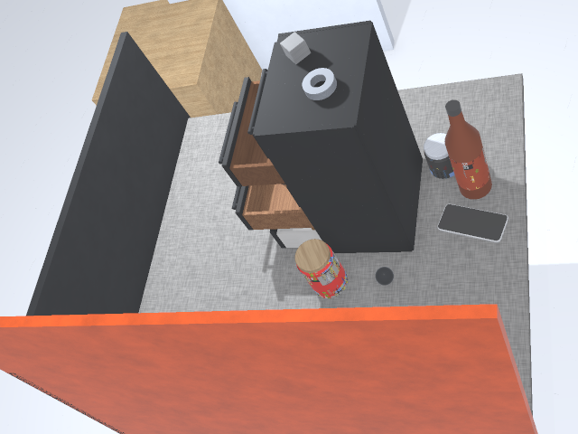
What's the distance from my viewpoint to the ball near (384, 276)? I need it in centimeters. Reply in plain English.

Roughly 168 centimeters from the viewpoint.

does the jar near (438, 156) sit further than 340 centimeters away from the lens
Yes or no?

no

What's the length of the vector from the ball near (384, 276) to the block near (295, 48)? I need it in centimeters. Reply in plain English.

approx 55 centimeters

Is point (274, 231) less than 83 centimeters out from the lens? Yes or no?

no

